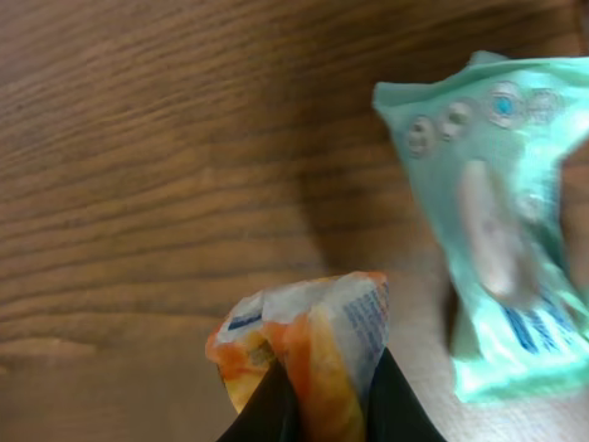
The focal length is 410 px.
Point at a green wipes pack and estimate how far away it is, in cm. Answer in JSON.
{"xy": [488, 126], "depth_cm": 11.9}
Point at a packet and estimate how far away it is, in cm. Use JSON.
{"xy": [310, 323], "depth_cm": 7.7}
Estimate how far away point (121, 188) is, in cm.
19.5
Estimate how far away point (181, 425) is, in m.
0.20
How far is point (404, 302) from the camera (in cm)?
17.4
